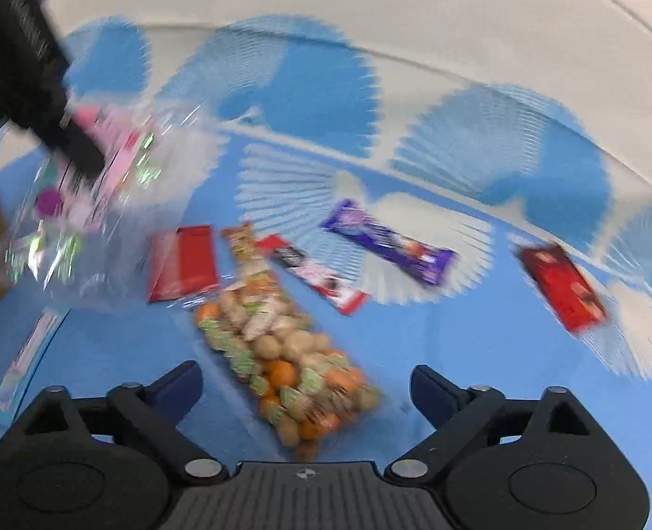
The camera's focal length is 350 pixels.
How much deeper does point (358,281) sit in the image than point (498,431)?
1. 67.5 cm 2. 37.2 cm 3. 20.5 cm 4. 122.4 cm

3

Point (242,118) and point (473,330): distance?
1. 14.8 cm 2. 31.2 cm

2

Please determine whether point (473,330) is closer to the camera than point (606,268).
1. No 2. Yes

2

